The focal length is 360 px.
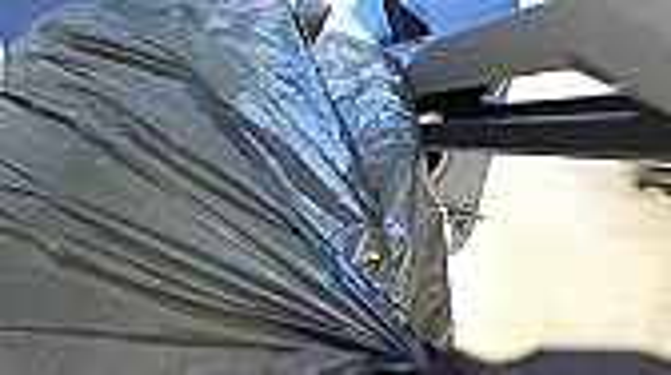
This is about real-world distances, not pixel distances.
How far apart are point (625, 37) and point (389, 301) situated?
0.133 m

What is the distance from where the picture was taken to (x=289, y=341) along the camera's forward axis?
115 millimetres

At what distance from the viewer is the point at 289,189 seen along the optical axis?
125 mm

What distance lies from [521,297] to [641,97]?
48.96 inches

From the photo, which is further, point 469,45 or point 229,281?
point 469,45

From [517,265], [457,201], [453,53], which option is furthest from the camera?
[517,265]

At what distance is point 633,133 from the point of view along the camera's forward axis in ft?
0.492

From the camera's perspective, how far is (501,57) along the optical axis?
184 millimetres

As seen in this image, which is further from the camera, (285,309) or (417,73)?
(417,73)

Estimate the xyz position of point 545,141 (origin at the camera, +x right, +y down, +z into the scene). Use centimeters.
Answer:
(10.5, -2.3, 18.2)

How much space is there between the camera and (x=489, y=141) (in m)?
0.175

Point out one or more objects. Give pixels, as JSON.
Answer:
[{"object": "black trash bag", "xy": [181, 209]}]

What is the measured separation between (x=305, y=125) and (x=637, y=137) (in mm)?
136

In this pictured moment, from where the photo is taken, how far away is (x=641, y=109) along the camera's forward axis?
0.147m

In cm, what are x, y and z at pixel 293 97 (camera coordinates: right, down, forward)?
(-1.6, -3.4, 13.5)

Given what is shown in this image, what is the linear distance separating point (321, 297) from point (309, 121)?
62 millimetres

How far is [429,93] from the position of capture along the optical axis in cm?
18.9

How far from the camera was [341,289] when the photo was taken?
0.116 metres
